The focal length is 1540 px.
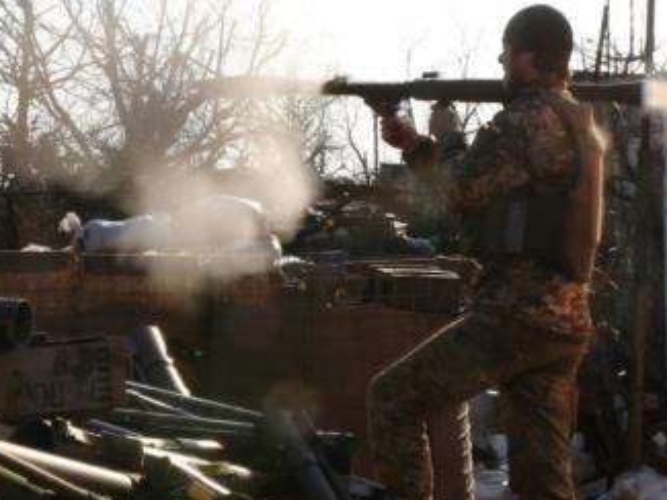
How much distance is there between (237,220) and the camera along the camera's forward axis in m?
9.90

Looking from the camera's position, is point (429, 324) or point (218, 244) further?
point (218, 244)

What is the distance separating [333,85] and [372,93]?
1.29ft

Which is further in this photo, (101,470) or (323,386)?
(323,386)

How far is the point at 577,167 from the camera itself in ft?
17.8

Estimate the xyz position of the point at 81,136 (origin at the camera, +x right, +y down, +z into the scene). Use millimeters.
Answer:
(-4262, -1946, 26932)

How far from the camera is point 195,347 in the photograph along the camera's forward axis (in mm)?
8056

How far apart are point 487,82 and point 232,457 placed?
7.92 feet

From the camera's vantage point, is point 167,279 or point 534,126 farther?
point 167,279

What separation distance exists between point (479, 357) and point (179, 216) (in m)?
5.10

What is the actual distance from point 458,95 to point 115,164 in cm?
2027

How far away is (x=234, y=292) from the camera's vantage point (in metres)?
8.09

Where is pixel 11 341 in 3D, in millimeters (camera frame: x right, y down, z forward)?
(-1018, 290, 5087)

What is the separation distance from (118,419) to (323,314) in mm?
2727

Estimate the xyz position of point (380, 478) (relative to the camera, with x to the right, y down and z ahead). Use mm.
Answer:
(166, 795, 5405)

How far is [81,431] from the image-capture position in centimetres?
435

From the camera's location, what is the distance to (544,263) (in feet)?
17.7

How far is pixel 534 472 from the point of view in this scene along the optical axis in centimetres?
539

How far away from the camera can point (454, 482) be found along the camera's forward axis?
635 cm

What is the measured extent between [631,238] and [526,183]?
10059mm

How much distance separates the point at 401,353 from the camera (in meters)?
7.98

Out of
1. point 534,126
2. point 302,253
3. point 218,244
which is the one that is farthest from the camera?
point 302,253

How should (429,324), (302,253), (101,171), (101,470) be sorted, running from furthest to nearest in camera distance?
(101,171)
(302,253)
(429,324)
(101,470)
